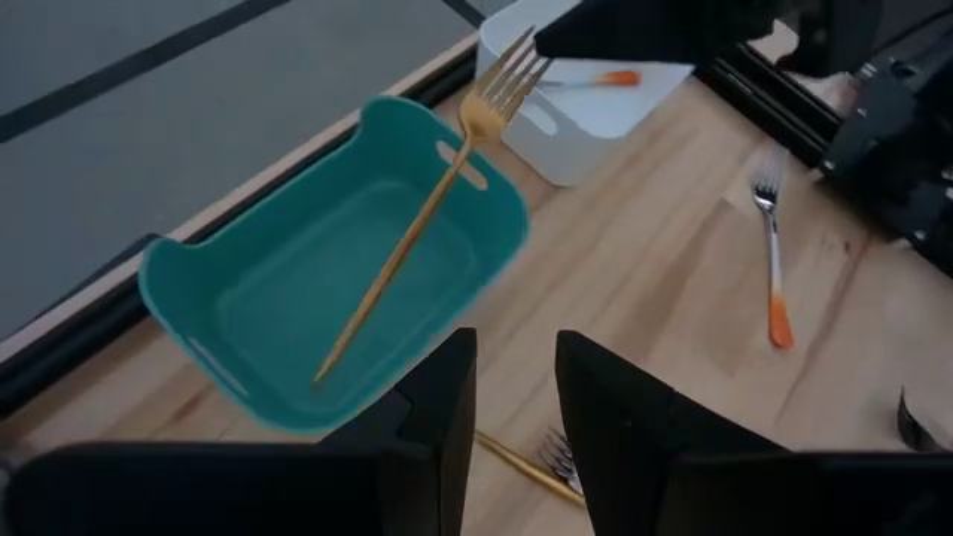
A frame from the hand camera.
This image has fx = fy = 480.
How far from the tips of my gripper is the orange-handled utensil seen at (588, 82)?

42.7 cm

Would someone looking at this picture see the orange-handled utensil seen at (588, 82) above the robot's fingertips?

yes

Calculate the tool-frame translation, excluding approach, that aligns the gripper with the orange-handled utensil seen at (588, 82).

right by 9.6 cm and up by 7.0 cm

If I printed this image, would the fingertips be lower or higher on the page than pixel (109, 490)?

higher

